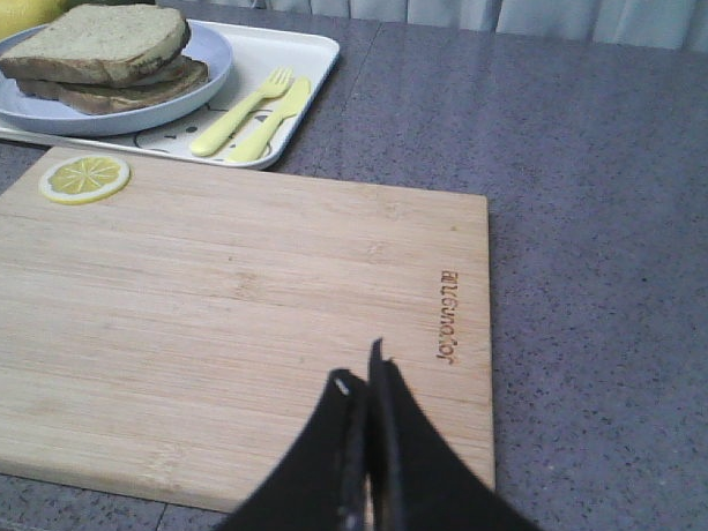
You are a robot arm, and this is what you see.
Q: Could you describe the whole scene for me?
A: A light wooden board lies on a dark speckled countertop, with a round lemon slice near its far left corner. Behind it is a white tray with a sandwich on a blue plate and pale yellow utensils beside it. The dark tip of a gripper reaches in from the bottom of the view.
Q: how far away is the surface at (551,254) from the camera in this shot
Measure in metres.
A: 0.387 meters
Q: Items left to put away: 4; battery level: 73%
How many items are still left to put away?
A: 4 items
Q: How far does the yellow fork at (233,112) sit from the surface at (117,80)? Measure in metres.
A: 0.094 meters
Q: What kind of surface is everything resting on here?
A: A dark, speckled countertop
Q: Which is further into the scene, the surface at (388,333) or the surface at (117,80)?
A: The surface at (117,80)
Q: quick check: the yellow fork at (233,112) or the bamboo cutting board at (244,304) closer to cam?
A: The bamboo cutting board
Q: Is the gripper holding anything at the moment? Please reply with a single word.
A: No
